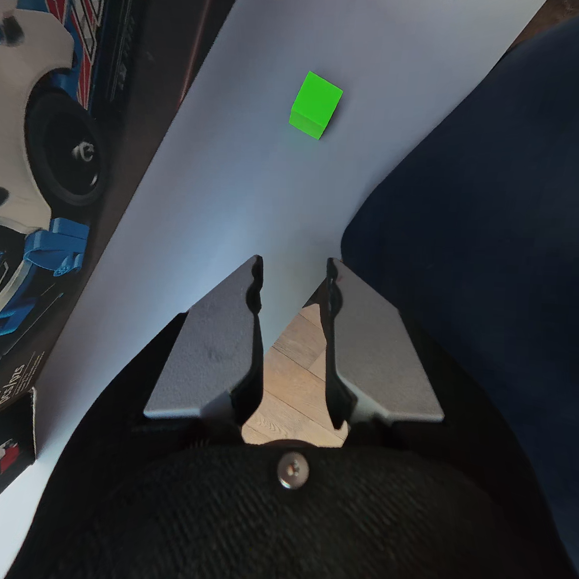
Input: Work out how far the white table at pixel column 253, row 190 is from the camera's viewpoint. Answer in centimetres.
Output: 20.3 centimetres
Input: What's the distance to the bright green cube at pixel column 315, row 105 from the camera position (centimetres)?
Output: 17.1 centimetres
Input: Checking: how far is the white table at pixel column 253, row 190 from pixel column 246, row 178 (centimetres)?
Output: 1.0 centimetres
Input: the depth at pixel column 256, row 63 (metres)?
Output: 0.185 metres
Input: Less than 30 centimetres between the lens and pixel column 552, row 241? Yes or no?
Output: yes
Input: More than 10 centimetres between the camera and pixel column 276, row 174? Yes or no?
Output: yes
